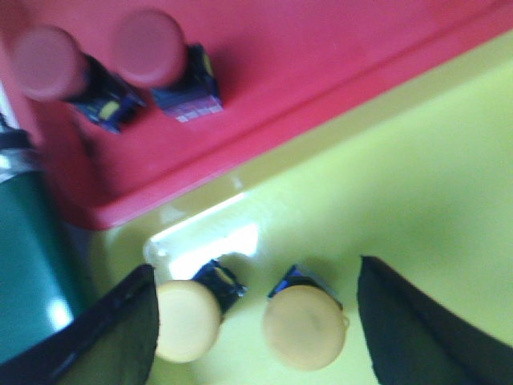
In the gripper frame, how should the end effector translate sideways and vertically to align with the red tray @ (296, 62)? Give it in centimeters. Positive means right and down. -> (2.4, -5.4)
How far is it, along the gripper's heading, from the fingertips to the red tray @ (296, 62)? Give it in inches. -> 7.0
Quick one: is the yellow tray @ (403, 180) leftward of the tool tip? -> Nope
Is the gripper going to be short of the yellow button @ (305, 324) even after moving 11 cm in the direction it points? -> Nope
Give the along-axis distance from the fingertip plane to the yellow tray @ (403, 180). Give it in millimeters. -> 141
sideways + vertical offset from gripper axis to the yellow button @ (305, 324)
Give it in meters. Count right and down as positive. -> (0.020, 0.053)
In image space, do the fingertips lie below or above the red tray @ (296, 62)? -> Below
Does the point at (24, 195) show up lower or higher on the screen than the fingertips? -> Higher
